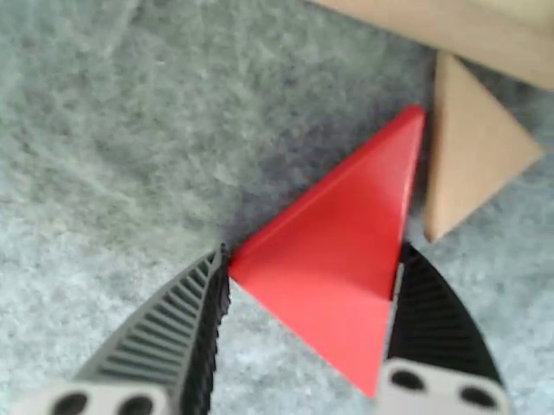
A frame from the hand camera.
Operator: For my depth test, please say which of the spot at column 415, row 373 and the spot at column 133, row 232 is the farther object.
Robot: The spot at column 133, row 232.
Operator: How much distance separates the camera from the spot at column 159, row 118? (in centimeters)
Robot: ~10.9 centimetres.
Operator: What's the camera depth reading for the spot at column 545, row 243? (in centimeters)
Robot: ~12.1 centimetres.
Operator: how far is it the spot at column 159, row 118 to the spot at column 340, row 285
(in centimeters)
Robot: ~7.1 centimetres.
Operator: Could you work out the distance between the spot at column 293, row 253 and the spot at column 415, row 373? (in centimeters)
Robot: ~4.8 centimetres.
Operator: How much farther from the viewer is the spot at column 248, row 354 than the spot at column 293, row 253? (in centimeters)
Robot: ~2.7 centimetres.
